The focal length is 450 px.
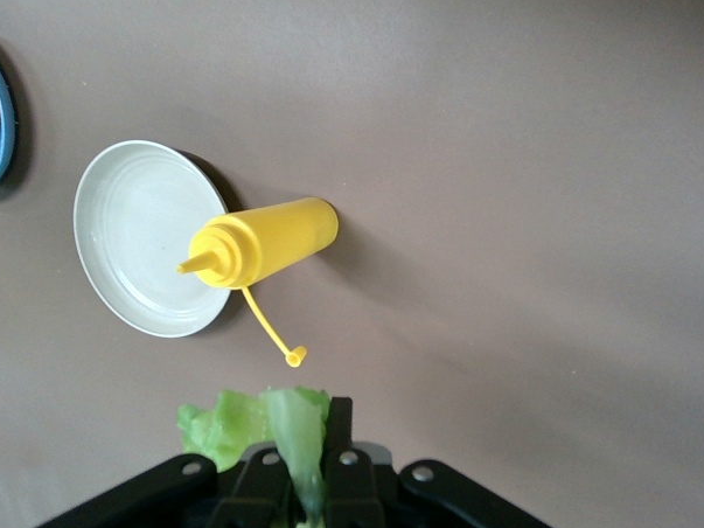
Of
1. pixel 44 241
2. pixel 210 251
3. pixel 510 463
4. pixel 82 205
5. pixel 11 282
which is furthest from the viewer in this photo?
pixel 11 282

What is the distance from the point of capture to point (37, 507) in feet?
2.201

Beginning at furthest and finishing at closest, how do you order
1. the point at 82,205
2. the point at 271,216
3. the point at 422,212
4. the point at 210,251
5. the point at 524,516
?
1. the point at 82,205
2. the point at 422,212
3. the point at 271,216
4. the point at 210,251
5. the point at 524,516

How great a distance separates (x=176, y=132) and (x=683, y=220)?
0.432 metres

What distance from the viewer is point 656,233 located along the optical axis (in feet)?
1.047

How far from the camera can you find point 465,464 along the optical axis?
1.363ft

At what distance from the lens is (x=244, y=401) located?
170 mm

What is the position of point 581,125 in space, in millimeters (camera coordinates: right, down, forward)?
(165, -99, 319)

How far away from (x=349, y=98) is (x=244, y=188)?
13.0 centimetres

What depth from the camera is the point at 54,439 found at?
61.9cm

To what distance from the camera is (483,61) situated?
0.331 meters

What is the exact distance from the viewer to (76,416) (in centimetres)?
59.1

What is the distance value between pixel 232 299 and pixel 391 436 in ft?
0.679

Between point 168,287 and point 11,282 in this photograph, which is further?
point 11,282

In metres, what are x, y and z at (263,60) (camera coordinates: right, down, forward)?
(-0.077, -0.176, 0.388)

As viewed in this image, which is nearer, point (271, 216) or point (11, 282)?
point (271, 216)

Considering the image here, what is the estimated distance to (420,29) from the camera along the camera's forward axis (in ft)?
1.116

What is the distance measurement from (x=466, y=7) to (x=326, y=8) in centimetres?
11.1

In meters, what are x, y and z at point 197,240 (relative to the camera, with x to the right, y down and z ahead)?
(-0.092, -0.014, 0.270)

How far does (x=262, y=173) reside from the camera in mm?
414

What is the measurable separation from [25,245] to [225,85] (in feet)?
1.129

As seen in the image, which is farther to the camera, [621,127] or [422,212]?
[422,212]

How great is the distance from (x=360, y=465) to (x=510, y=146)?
0.288 meters
